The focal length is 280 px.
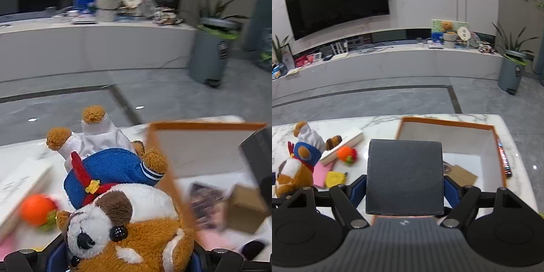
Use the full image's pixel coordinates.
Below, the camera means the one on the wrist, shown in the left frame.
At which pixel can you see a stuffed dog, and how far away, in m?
(124, 233), 0.111 m

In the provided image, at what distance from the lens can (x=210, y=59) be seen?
5.434 ft

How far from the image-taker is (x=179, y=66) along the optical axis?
1885 millimetres

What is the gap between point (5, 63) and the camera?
4.578 ft

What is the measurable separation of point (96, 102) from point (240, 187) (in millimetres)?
1086

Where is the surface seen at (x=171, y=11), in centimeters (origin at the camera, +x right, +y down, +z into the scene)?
(24.2, -86.2, 175.8)

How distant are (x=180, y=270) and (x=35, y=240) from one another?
0.276 meters

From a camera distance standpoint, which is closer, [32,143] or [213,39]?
[32,143]

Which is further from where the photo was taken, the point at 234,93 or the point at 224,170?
the point at 234,93

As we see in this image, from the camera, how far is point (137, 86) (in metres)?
1.582

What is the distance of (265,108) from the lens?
5.434 feet

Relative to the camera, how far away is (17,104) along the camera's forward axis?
50.50 inches

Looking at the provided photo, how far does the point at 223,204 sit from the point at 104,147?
0.289 metres

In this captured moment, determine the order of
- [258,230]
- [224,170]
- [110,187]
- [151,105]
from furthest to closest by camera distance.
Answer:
1. [151,105]
2. [224,170]
3. [258,230]
4. [110,187]

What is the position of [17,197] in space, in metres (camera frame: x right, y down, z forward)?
(-0.150, 0.075, 0.324)

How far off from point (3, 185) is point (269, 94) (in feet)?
6.452

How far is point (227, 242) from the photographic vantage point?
0.309 metres

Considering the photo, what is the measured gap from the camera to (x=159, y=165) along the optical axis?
0.473 feet
